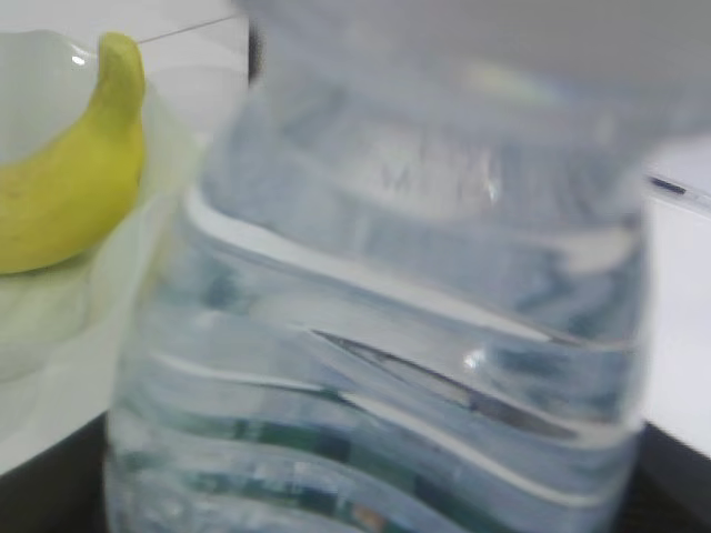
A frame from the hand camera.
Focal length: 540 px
Of point column 653, row 151 and point column 101, row 58, which has the smaller depth? Answer: point column 101, row 58
Of point column 89, row 416 and point column 212, row 81, which has the smaller depth? Answer: point column 89, row 416
Of point column 640, row 390 and point column 272, row 178, which has the smaller depth? Answer: point column 640, row 390
What's the z-distance of point column 268, row 162 from the camera? Give it in centimetres. Digits only. Answer: 28.4
